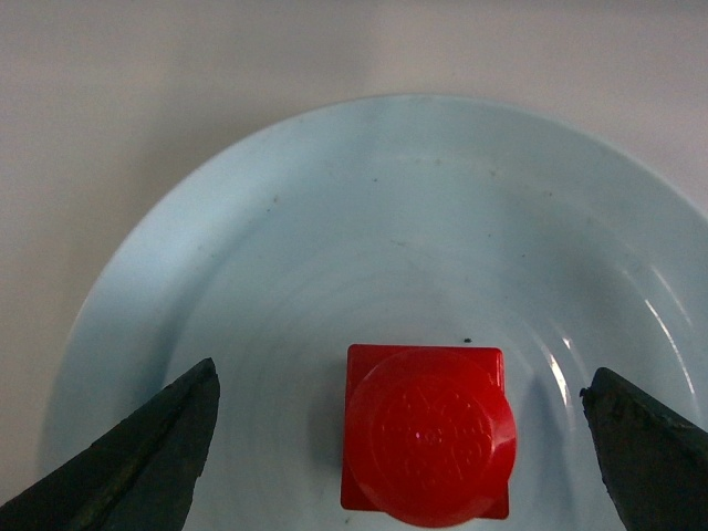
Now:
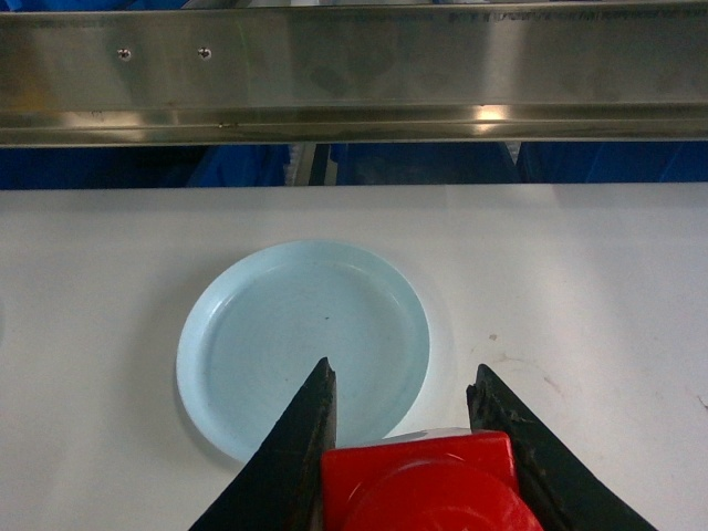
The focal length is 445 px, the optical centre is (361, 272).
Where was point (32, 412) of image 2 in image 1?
out of view
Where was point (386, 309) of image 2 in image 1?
[632, 281]
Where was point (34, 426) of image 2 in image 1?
out of view
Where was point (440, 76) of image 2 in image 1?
out of view
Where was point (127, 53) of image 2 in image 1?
out of view
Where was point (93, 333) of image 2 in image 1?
out of view
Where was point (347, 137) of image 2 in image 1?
out of view
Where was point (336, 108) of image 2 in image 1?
out of view
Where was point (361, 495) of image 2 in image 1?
on the gripper
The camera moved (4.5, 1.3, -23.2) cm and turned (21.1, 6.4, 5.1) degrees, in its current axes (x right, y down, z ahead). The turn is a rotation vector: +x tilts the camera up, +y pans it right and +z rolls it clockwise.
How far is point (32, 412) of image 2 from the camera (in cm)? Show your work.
Match in image 1: out of view, so can't triangulate
Estimated depth ≈ 31.5 cm
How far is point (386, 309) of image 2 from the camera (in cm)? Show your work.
Match in image 1: (632, 281)
Lens distortion: small
With the camera's turn undone = (632, 281) rotated by (-21.1, -6.4, -5.1) degrees = (590, 425)
Disparity in x = 590 - 386 = 204 px
Pixels from centre = 590 - 361 = 229 px
Depth = (focal length * move right - pixels from centre * move ahead) / disparity = (445 * 4.5 - 229 * (-23.2)) / 204 = (2002.5 - (-5312.8)) / 204 = 7315.3 / 204 = 35.9 cm
